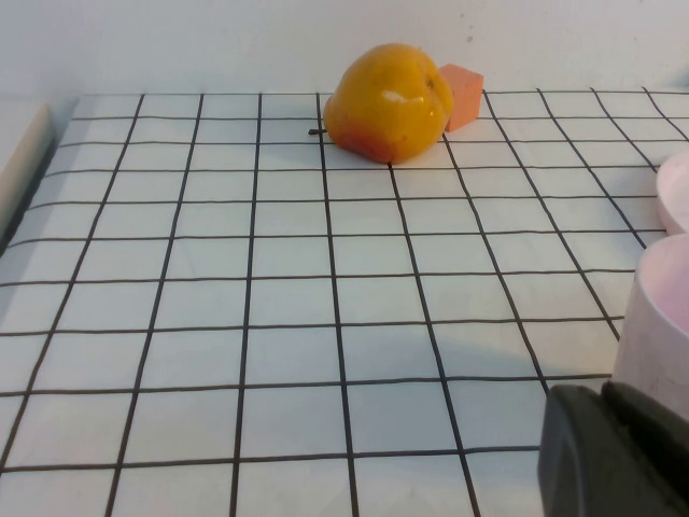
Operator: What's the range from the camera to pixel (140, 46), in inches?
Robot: 21.2 in
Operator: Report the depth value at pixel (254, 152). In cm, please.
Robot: 49.3 cm
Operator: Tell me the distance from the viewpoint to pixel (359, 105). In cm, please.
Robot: 45.5 cm
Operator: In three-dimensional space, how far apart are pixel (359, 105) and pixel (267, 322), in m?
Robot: 0.182 m
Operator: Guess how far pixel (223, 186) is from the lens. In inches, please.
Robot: 17.9 in
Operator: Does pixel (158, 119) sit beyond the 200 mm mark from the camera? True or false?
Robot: true
